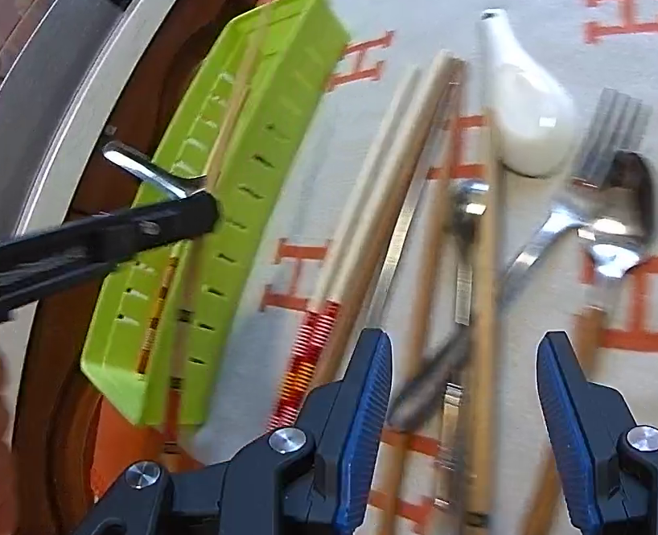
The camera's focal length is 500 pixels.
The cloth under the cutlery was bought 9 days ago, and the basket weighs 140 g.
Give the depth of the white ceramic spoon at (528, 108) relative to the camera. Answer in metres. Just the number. 0.190
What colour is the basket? The basket is lime green.
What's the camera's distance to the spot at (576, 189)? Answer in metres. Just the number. 0.177
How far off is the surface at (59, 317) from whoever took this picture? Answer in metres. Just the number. 0.470
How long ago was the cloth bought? The cloth was bought 9 days ago.
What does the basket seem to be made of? It seems to be made of plastic.
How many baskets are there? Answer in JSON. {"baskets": 1}
